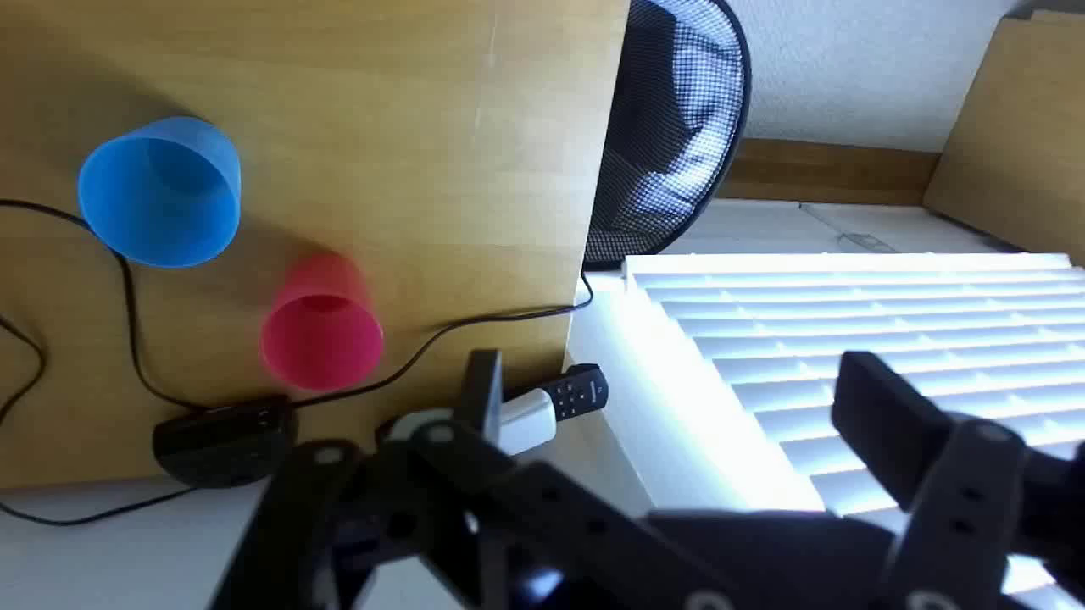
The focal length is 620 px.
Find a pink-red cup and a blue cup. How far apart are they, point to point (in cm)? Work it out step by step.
Pink-red cup: at (322, 335), depth ≈ 46.0 cm
Blue cup: at (159, 176), depth ≈ 41.0 cm
Offset across the image ≈ 14.0 cm
Depth offset = 46.0 − 41.0 = 5.0 cm
Distance = √(offset across the image² + depth offset²) = √(14.0² + 5.0²) = 14.9 cm
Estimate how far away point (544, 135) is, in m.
0.467
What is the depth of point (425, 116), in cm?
43.6
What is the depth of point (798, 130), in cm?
146.1
